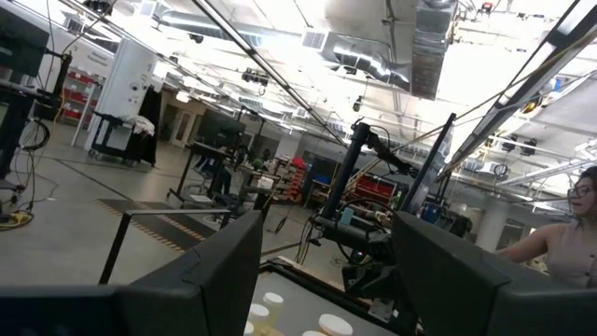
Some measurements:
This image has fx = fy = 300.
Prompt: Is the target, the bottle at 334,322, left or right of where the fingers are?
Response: Right.

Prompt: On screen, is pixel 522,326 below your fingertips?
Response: Yes.

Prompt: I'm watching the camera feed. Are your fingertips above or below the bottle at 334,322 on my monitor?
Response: The fingertips appear above the bottle at 334,322 in the camera image.

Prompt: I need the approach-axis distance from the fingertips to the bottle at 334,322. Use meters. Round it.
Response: Still 0.20 m.

